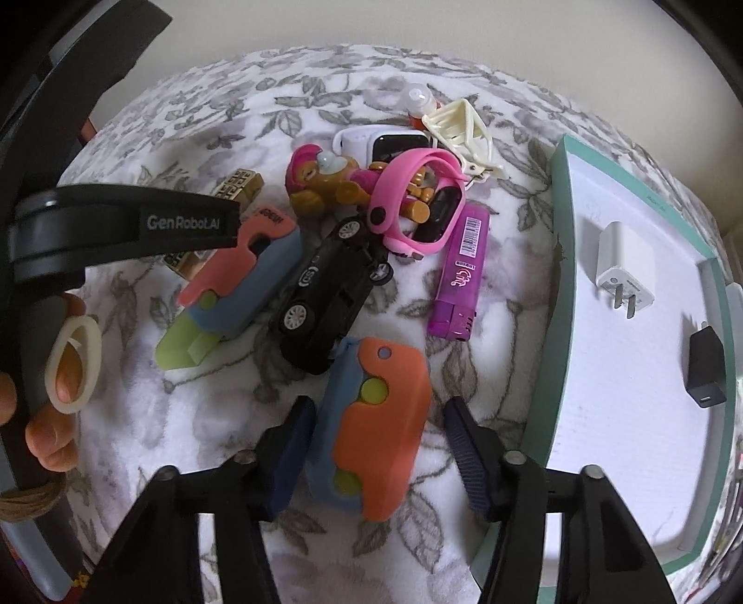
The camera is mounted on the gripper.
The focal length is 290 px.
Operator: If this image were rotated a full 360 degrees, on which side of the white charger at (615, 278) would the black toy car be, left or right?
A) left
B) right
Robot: A
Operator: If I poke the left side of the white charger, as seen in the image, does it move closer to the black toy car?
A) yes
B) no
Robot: B
